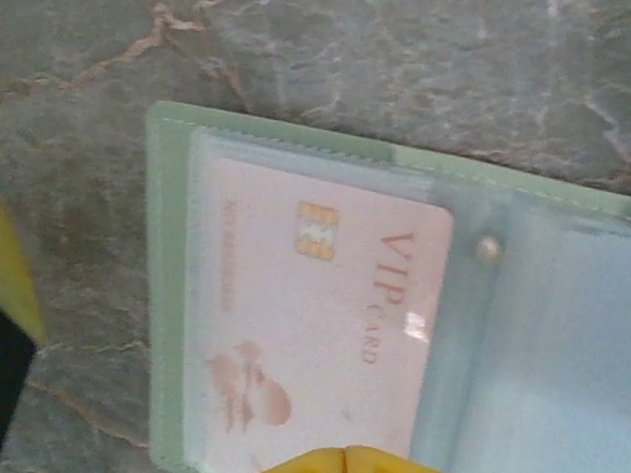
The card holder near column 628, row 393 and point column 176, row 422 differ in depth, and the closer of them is the card holder near column 628, row 393.
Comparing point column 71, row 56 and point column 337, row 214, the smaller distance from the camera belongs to point column 337, row 214.
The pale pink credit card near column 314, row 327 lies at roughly 136 millimeters from the camera.
